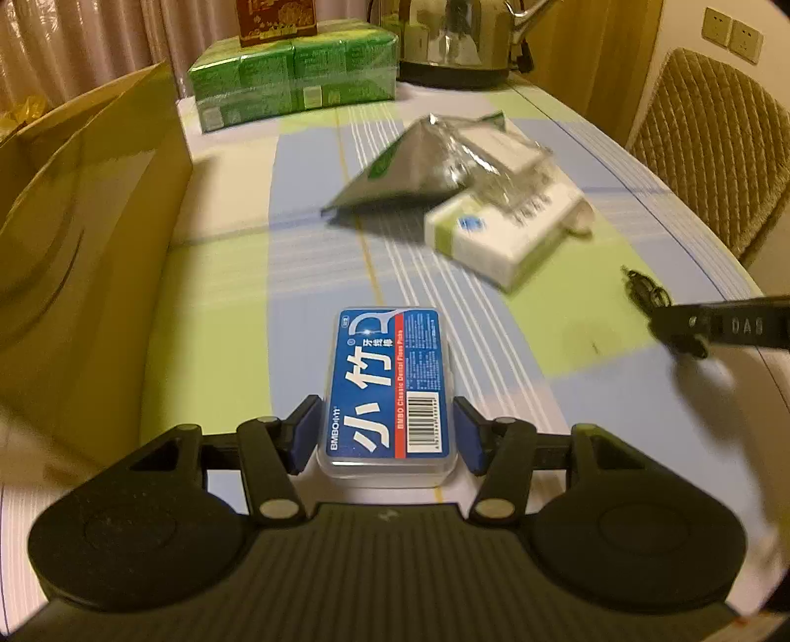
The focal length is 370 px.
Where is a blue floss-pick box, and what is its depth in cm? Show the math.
Position in the image: (388, 389)
Edges: (325, 397), (453, 397)
Apparent span = 453 − 325 = 128 px
Actual span ≈ 5.4 cm
Distance = focal length × actual span ÷ apparent span = 370 × 5.4 ÷ 128 = 15.6 cm
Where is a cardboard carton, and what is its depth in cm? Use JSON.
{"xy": [89, 237], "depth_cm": 13.9}
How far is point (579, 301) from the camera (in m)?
0.227
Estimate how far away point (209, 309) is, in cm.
22.8
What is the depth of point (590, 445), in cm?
8.4
